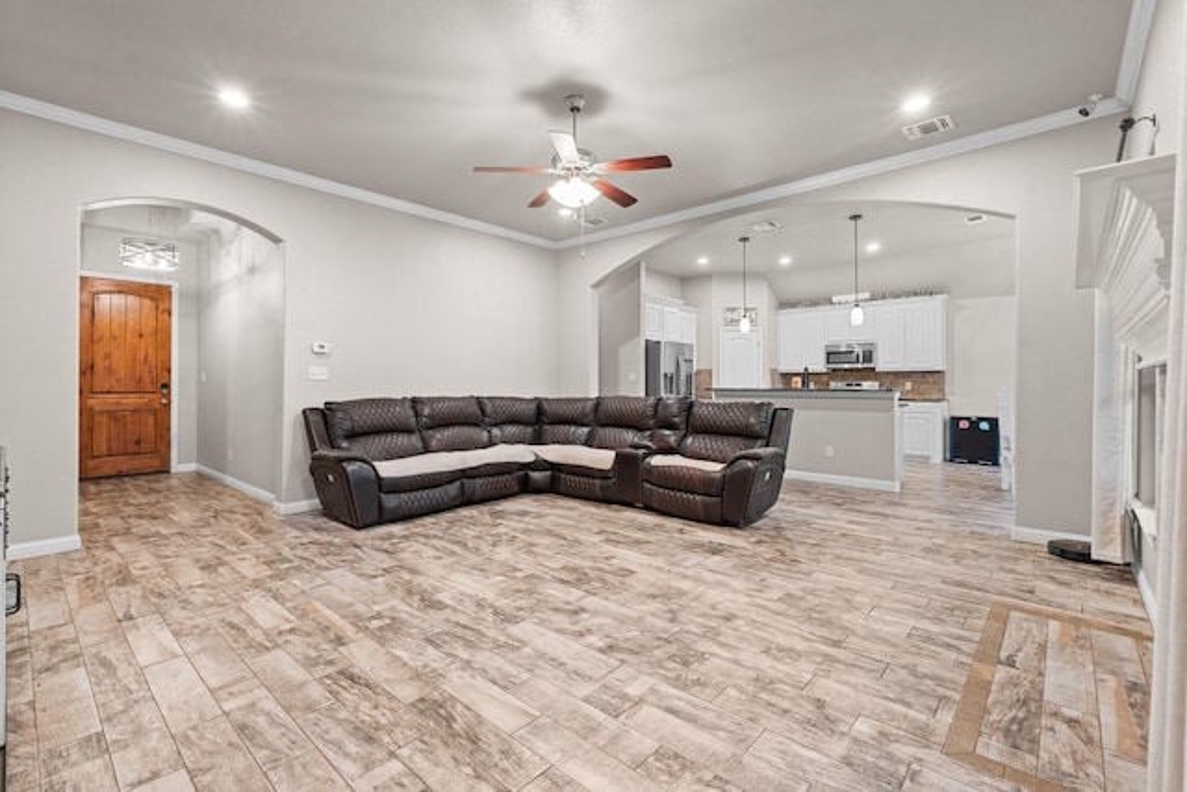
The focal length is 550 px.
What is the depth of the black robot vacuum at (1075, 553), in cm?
351.2
